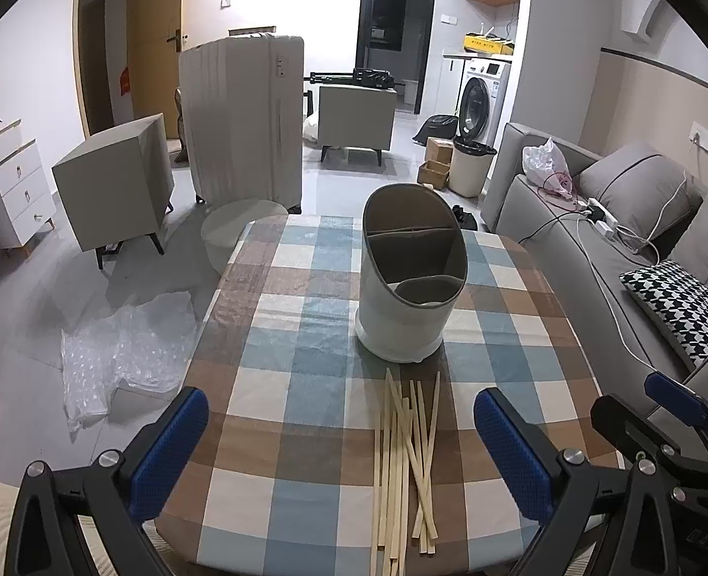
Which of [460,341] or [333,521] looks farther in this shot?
[460,341]

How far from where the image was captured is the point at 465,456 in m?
0.280

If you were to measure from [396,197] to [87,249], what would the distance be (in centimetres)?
114.4

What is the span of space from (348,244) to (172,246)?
855 mm

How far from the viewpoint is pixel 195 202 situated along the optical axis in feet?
4.292

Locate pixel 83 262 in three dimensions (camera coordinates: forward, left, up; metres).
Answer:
(0.941, 1.136, 0.127)

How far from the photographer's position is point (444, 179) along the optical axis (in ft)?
5.218

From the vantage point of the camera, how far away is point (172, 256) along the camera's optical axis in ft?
3.272

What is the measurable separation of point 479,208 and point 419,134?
3.497ft

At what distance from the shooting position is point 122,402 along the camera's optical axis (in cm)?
57.5

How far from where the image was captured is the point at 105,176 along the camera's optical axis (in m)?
0.708

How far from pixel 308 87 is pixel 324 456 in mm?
2522

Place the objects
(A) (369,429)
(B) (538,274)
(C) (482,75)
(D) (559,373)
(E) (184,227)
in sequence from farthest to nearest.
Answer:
(C) (482,75) > (E) (184,227) > (B) (538,274) > (D) (559,373) > (A) (369,429)

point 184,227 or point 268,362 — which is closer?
point 268,362

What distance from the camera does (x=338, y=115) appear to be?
1.552 meters

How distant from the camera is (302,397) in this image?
319 mm

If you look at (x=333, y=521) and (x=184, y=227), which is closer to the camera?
(x=333, y=521)

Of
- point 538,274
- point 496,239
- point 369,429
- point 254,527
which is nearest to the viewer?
point 254,527

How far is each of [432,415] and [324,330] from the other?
0.170 metres

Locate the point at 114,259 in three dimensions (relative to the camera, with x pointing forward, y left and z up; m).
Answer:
(0.967, 0.944, 0.127)

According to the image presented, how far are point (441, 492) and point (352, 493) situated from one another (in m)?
0.089

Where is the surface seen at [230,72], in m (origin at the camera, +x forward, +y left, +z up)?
(0.691, 0.345, 0.629)

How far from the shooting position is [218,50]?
650 mm
